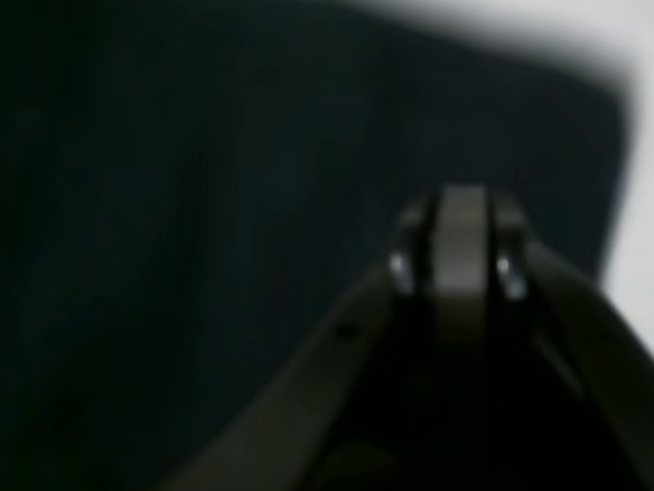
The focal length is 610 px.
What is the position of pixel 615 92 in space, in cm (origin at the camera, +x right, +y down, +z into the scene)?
(8.4, -4.5, 16.9)

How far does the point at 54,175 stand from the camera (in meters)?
0.159

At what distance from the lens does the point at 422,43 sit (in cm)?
16.6

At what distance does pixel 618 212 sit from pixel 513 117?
42 millimetres

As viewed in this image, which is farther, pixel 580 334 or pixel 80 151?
pixel 80 151

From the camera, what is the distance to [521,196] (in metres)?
0.164

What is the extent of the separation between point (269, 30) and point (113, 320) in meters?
0.079

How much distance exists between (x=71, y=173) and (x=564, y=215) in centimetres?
12.3

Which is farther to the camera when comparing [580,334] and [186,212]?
[186,212]

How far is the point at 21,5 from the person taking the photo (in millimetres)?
162

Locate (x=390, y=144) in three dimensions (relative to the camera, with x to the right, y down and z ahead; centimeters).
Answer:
(1.7, -2.6, 16.3)

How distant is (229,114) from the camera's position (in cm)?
16.2

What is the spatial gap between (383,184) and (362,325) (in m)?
0.079

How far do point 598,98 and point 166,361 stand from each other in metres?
0.135

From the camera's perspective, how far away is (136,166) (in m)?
0.160

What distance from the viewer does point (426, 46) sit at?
16.6 centimetres

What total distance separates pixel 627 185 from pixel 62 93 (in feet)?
0.480

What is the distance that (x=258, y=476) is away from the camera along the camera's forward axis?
2.46 inches

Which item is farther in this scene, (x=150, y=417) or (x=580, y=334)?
(x=150, y=417)

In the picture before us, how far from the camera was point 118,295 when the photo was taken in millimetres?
157

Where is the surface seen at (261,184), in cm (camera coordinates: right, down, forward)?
(-1.5, -1.5, 16.1)
